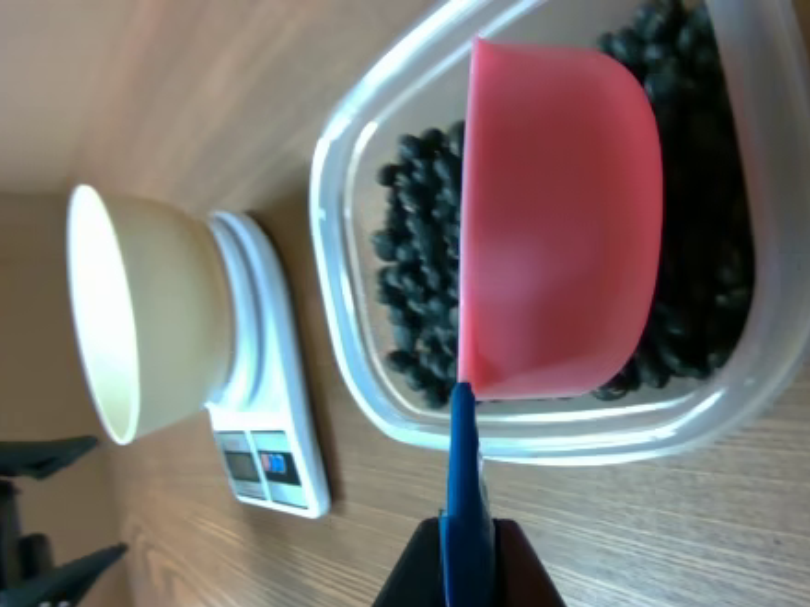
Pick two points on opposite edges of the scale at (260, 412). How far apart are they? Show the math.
Physical size ≈ 21.5 cm
Opposite edges: (220, 211), (279, 511)
Apparent size = sqrt((279 - 220)^2 + (511 - 211)^2) = 306 px
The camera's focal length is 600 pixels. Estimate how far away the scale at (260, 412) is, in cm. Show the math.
Depth = focal length * physical size / apparent size = 600 * 21.5 / 306 = 42.2 cm
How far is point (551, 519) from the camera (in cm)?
25.2
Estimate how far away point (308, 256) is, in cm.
37.8
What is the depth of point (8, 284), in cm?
98.1
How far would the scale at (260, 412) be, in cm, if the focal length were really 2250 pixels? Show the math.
Depth = focal length * physical size / apparent size = 2250 * 21.5 / 306 = 158.1 cm
